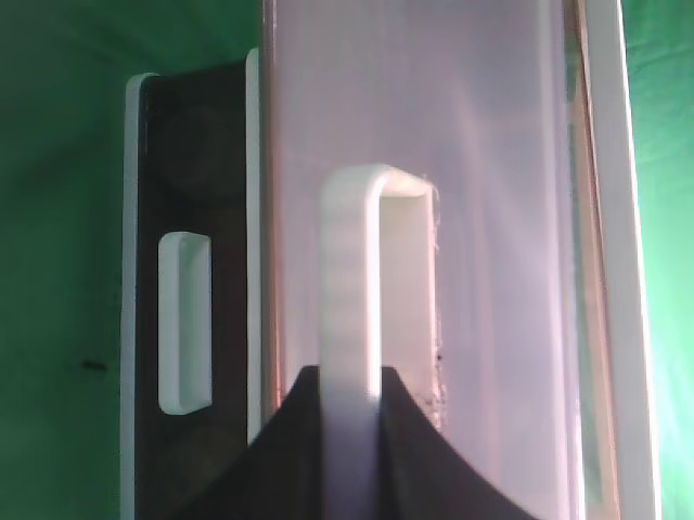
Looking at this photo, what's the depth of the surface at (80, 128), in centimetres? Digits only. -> 35.9
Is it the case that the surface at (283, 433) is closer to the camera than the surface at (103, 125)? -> yes
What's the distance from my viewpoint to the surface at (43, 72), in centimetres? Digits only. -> 33.7
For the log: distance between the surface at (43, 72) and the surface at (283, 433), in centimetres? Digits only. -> 34.0
